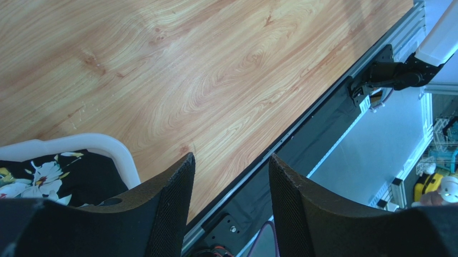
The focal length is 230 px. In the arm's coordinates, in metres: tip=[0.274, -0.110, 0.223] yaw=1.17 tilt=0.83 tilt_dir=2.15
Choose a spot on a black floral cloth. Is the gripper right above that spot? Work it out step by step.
Black floral cloth: pixel (72, 177)
Going straight down, the gripper lands at: (152, 115)
Error right in the picture: about -0.091 m
Error up in the picture: about -0.022 m
Picture right, in the arm's axes = (cos(yaw), sin(yaw)) = (cos(1.17), sin(1.17)) = (0.390, 0.921)
Picture up, in the arm's axes = (-sin(yaw), cos(yaw)) = (-0.921, 0.390)
Move = error right * picture right + error up * picture up = -0.091 * (0.390, 0.921) + (-0.022) * (-0.921, 0.390) = (-0.015, -0.092) m
Target = tip + move = (0.274, -0.110) + (-0.015, -0.092) = (0.259, -0.202) m
Length of the move = sqrt((-0.015)^2 + (-0.092)^2) = 0.093 m
Lined up (within 0.02 m)? 0.093 >= 0.02, so no
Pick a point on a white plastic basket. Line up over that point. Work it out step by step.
White plastic basket: pixel (101, 144)
Going straight down, the gripper lands at: (152, 115)
Error right in the picture: about -0.070 m
Error up in the picture: about -0.006 m
Picture right, in the arm's axes = (cos(yaw), sin(yaw)) = (cos(1.17), sin(1.17)) = (0.390, 0.921)
Picture up, in the arm's axes = (-sin(yaw), cos(yaw)) = (-0.921, 0.390)
Move = error right * picture right + error up * picture up = -0.070 * (0.390, 0.921) + (-0.006) * (-0.921, 0.390) = (-0.022, -0.067) m
Target = tip + move = (0.274, -0.110) + (-0.022, -0.067) = (0.252, -0.177) m
Length of the move = sqrt((-0.022)^2 + (-0.067)^2) = 0.071 m
Lined up before moving (within 0.02 m)? 0.071 >= 0.02, so no
